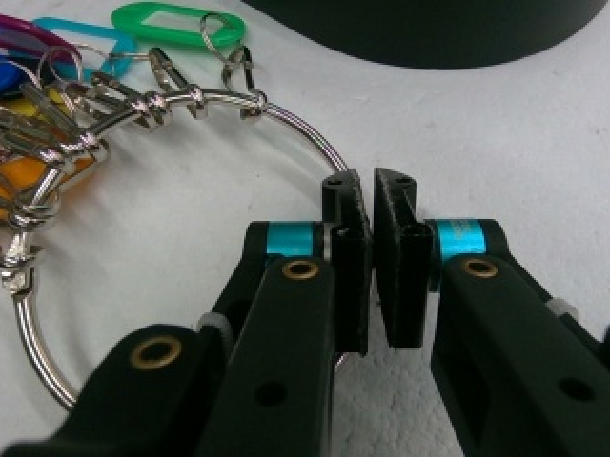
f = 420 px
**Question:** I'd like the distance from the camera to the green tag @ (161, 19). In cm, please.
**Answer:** 15.3 cm.

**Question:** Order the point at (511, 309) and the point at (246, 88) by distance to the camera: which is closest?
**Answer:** The point at (511, 309).

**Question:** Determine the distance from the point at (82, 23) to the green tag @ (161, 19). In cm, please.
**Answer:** 2.9 cm.

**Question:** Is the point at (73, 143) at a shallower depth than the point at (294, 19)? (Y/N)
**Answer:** Y.

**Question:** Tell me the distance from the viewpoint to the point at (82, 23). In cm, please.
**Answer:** 15.6 cm.

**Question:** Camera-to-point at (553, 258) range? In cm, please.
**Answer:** 10.4 cm.

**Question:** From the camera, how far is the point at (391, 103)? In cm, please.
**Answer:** 13.0 cm.

